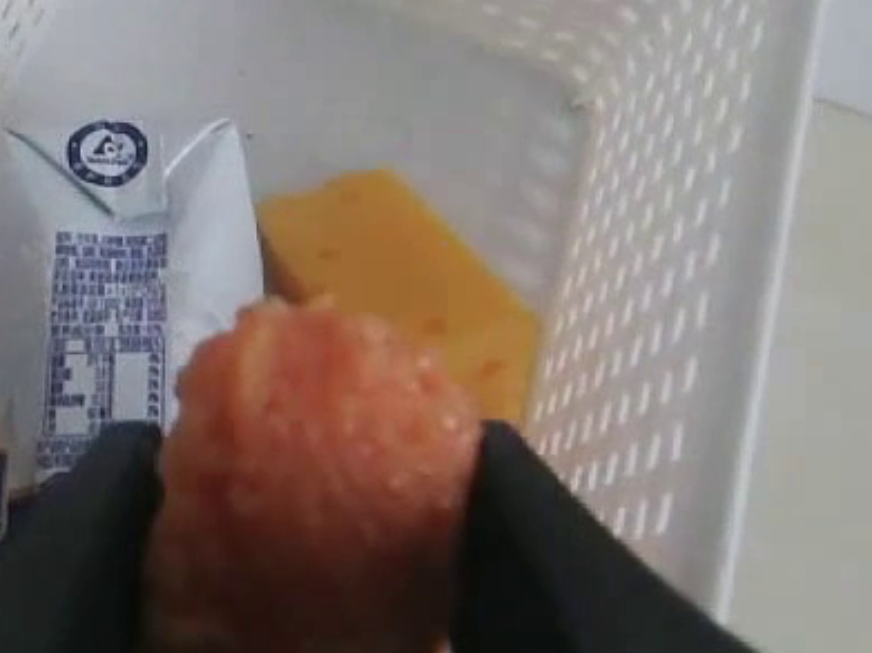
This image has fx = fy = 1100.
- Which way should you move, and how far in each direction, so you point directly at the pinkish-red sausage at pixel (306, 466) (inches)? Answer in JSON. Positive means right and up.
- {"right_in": -0.1, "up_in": 0.7}
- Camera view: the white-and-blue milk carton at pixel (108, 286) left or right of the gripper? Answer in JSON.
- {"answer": "left"}
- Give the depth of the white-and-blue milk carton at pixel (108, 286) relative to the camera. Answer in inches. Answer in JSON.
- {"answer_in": 7.0}
